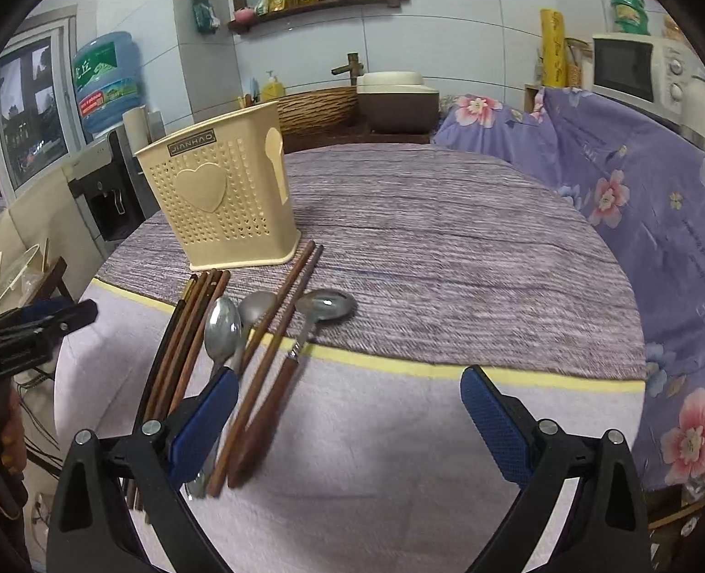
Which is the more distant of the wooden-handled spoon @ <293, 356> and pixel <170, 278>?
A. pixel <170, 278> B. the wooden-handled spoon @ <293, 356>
A
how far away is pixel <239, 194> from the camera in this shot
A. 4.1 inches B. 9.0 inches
B
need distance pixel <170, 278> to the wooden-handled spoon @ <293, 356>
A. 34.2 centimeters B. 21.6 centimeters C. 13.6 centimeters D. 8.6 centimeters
B
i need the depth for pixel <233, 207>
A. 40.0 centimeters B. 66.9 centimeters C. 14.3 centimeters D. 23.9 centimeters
D
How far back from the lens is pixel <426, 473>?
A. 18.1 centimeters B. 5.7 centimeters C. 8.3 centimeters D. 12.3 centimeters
D
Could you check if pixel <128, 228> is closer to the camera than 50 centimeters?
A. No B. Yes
A
